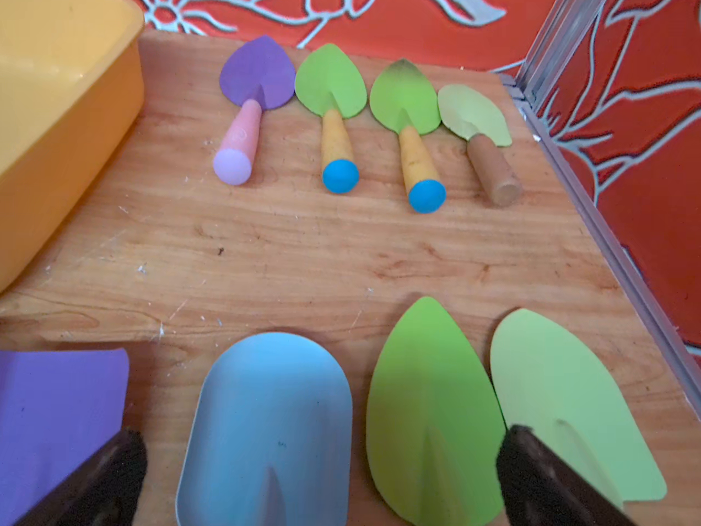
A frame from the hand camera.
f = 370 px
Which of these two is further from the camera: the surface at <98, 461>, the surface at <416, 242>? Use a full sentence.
Of the surface at <98, 461> and the surface at <416, 242>, the more remote from the camera is the surface at <416, 242>.

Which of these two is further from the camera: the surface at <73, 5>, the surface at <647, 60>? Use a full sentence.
Of the surface at <73, 5> and the surface at <647, 60>, the more remote from the camera is the surface at <647, 60>.

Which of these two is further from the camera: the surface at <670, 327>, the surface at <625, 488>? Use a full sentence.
Of the surface at <670, 327> and the surface at <625, 488>, the more remote from the camera is the surface at <670, 327>.

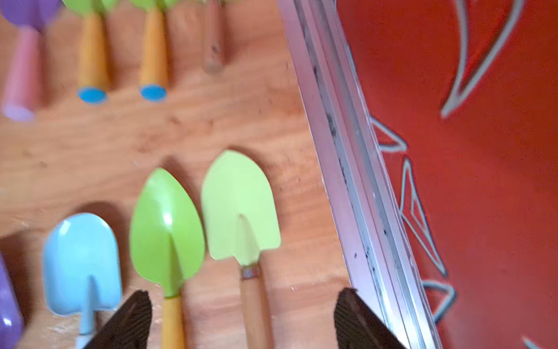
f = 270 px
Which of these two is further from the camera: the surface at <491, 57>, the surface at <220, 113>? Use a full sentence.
Of the surface at <491, 57> and the surface at <220, 113>, the more remote from the camera is the surface at <220, 113>.

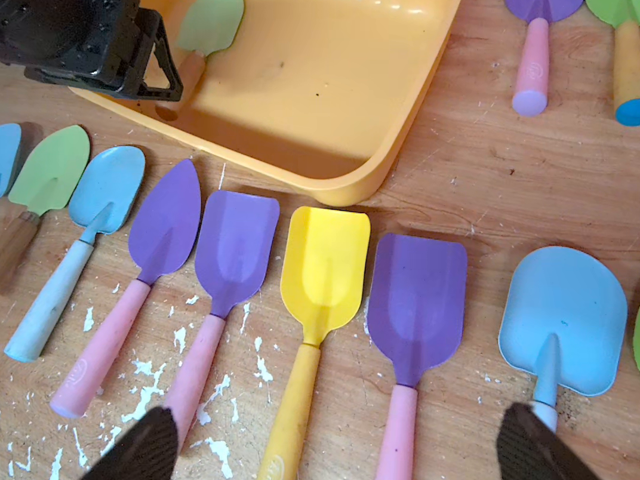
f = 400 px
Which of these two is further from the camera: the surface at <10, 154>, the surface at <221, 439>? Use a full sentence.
Of the surface at <10, 154> and the surface at <221, 439>, the more remote from the camera is the surface at <10, 154>.

